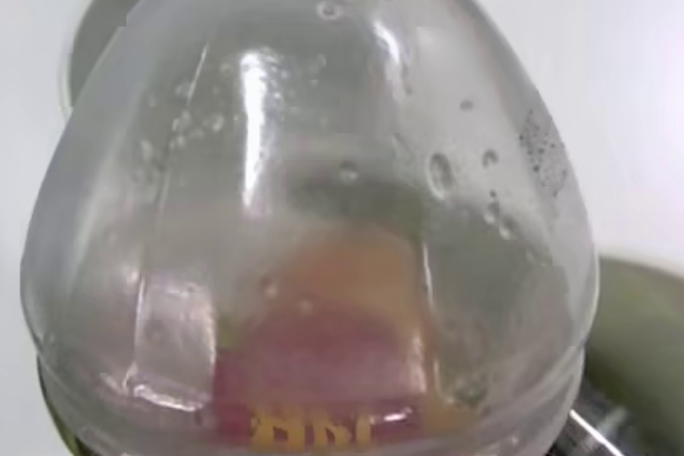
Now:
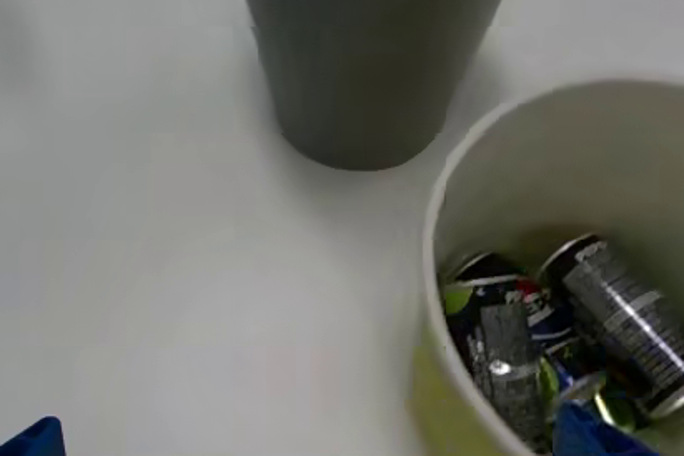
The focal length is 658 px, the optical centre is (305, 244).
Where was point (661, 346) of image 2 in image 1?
out of view
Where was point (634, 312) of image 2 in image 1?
[596, 438]
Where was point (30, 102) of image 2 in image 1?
out of view
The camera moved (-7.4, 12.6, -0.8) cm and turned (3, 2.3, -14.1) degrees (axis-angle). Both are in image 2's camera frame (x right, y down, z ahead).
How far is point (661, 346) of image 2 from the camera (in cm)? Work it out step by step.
In image 1: out of view, so can't triangulate
Estimated depth ≈ 36.7 cm
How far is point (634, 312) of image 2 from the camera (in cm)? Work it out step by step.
In image 1: (596, 438)
Lens distortion: small
Without the rotation = (596, 438) rotated by (-3, -2.3, 14.1) degrees = (510, 535)
Shift in y = 535 − 312 = 223 px
Pixels from centre = 535 − 244 = 291 px
Depth = (focal length × move down − pixels from centre × move ahead) / shift = (658 × 12.6 − 291 × (-0.8)) / 223 = (8290.8 − (-232.8)) / 223 = 8523.6 / 223 = 38.2 cm
